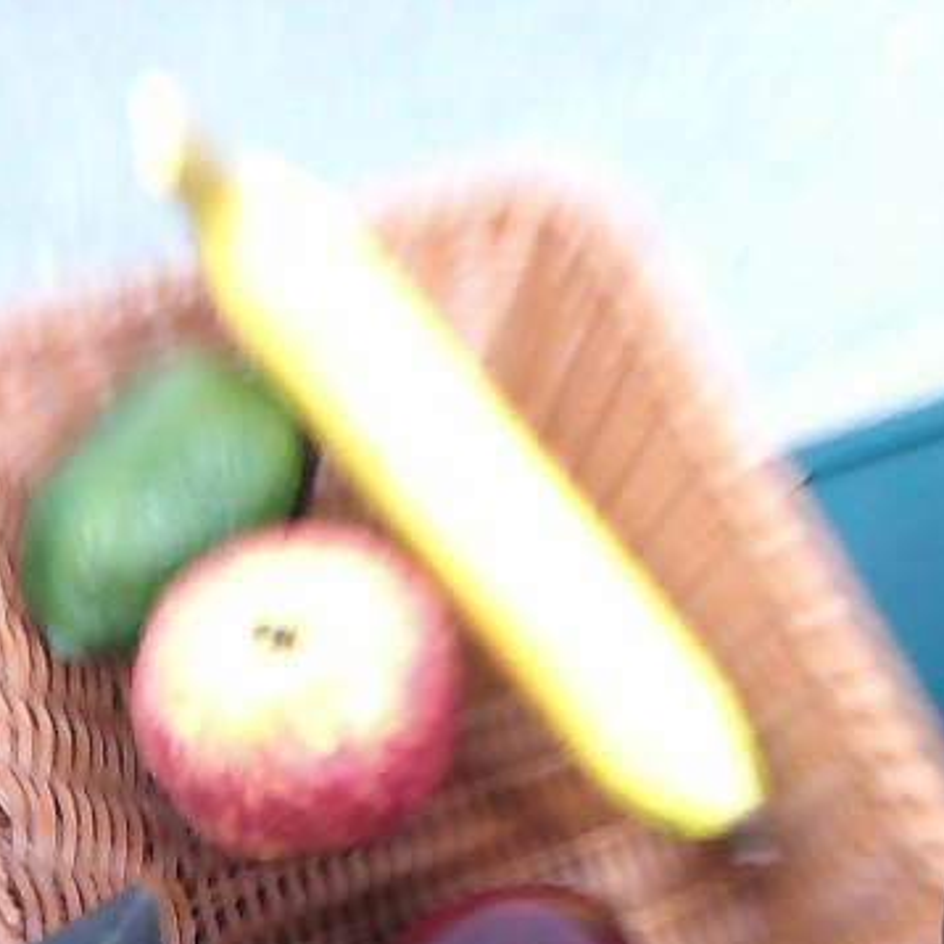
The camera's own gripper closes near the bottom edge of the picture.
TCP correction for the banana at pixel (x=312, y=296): left: 2.3 inches; up: 1.8 inches
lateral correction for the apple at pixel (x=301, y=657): left: 2.1 inches
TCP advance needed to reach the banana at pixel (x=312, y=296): 7.3 inches
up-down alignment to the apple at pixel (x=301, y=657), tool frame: down: 0.8 inches
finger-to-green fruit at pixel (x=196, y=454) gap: 7.9 inches
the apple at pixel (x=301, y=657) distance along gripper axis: 4.9 inches
